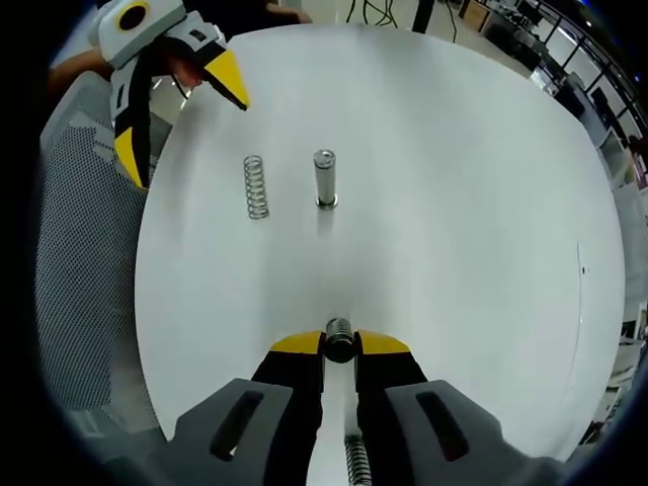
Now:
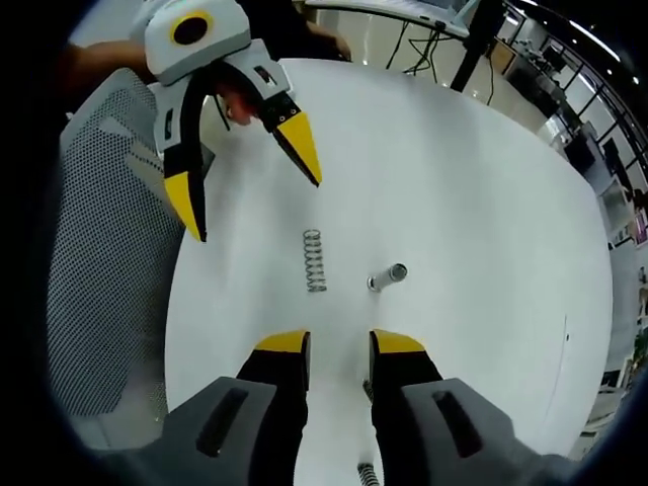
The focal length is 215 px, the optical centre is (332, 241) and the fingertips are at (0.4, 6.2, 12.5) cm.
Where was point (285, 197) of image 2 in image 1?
[233, 142]
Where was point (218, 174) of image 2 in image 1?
[178, 143]
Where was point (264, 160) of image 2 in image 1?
[219, 117]
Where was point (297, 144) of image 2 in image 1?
[222, 77]
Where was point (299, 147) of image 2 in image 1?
[224, 79]
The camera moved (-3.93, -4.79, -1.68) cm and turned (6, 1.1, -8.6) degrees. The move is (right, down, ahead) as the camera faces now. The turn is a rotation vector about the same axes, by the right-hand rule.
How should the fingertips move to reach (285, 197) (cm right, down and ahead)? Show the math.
Match in image 1: (233, 142)
Lens distortion: too large to triangulate
Depth: about 20.4 cm
Right of the camera = (x - centre x) * depth / focal length = (285 - 332) * 20.4 / 215 = -4.5 cm
Down from the camera = (y - centre y) * depth / focal length = (197 - 241) * 20.4 / 215 = -4.2 cm
Offset = (right, down, depth) - fingertips = (-4.5, -4.2, 20.4) - (0.4, 6.2, 12.5) = (-4.9, -10.4, 7.9) cm
Between the fingers? no
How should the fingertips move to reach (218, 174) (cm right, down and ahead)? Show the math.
Match in image 1: (178, 143)
Lens distortion: too large to triangulate
Depth: about 21.1 cm
Right of the camera: about -12.9 cm
Down from the camera: about -7.5 cm
Offset = (right, down, depth) - fingertips = (-12.9, -7.5, 21.1) - (0.4, 6.2, 12.5) = (-13.3, -13.7, 8.6) cm
Between the fingers? no
